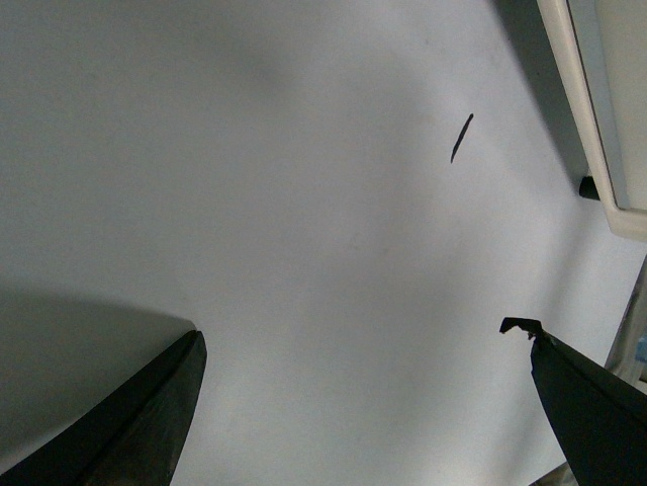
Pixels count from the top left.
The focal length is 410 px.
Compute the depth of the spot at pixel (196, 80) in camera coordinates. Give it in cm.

8.8

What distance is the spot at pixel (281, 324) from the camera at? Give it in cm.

12.2

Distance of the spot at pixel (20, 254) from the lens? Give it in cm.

7.5

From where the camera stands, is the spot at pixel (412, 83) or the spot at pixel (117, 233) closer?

spot at pixel (117, 233)

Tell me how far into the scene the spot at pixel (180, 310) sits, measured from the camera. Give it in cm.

9.9

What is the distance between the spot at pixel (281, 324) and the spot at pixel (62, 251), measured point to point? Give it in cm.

6.2

